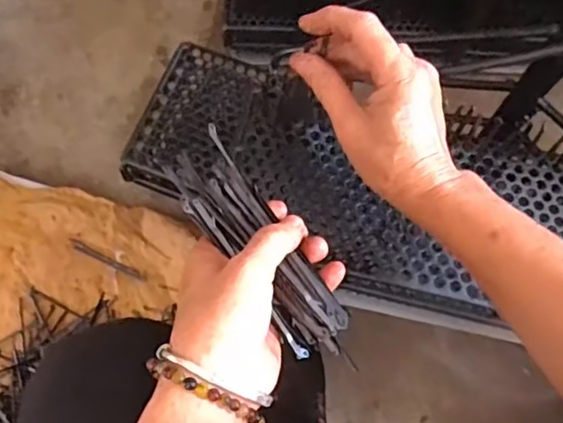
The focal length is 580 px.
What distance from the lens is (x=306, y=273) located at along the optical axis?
13.30 inches

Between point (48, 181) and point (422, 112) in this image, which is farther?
point (48, 181)

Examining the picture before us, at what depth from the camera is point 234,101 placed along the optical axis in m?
0.564

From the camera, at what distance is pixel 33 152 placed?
2.732ft

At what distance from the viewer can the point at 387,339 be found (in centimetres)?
75.8

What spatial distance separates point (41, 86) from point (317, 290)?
692 millimetres

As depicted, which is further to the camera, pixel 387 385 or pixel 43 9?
pixel 43 9

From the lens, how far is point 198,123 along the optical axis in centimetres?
55.2

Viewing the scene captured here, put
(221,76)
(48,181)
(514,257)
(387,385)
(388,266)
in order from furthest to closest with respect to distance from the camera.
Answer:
1. (48,181)
2. (387,385)
3. (221,76)
4. (388,266)
5. (514,257)

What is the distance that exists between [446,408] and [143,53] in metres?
0.659

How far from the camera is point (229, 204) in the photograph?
344 millimetres

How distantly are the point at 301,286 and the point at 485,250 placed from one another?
10.7 centimetres

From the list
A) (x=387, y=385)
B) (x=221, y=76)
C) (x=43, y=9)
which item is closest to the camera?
(x=221, y=76)

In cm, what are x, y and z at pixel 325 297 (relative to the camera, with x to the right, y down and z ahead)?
(2.6, 5.0, 33.3)

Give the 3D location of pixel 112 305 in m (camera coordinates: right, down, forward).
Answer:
(-0.224, 0.125, 0.756)

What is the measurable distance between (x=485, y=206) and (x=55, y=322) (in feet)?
1.972

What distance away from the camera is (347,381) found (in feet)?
2.418

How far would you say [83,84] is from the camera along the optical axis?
0.872 metres

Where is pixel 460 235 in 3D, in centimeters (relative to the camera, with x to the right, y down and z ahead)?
(10.4, 1.4, 34.1)

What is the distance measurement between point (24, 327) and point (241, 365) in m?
0.573

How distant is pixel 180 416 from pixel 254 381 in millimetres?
40

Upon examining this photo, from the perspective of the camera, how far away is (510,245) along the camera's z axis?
0.326 m

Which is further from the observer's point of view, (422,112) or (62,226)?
(62,226)
